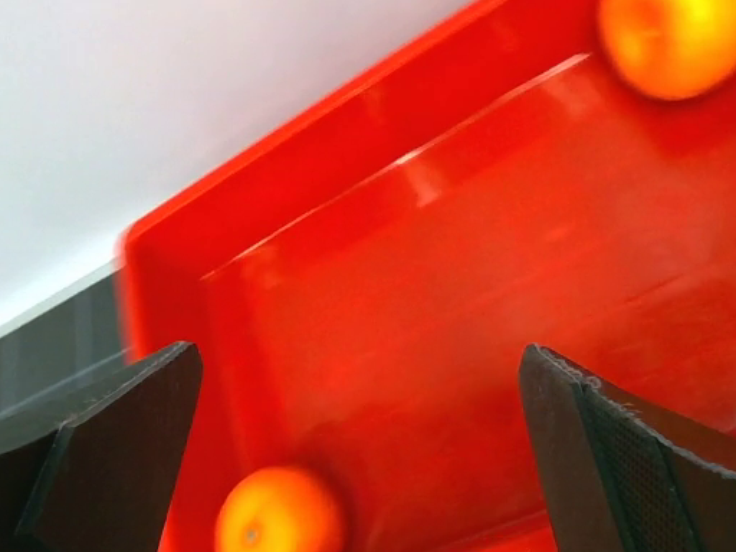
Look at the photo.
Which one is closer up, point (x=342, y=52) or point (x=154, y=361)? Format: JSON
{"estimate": "point (x=154, y=361)"}

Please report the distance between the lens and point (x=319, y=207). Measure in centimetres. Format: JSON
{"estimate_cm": 43.2}

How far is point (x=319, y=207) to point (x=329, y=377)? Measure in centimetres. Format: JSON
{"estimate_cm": 13.1}

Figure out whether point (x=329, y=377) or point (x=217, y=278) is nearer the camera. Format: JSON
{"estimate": "point (x=329, y=377)"}

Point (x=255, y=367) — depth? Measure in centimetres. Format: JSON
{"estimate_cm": 41.2}

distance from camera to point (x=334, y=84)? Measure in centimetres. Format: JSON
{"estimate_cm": 43.0}

